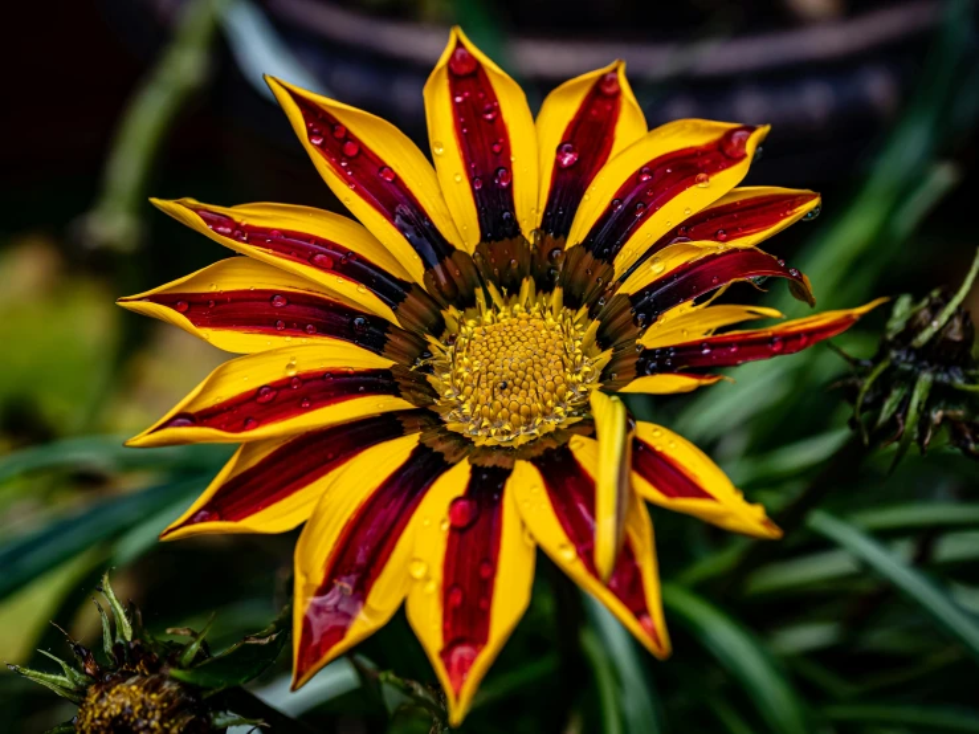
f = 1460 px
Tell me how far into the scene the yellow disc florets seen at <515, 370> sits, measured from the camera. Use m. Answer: 0.174 m, roughly.
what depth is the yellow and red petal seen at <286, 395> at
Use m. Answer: About 0.152 m.
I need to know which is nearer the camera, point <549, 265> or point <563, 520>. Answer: Point <563, 520>.
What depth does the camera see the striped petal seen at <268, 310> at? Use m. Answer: 0.159 m or so.
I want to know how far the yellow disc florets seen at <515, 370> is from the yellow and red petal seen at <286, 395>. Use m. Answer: roughly 0.033 m
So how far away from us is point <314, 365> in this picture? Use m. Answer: It's about 0.157 m away.
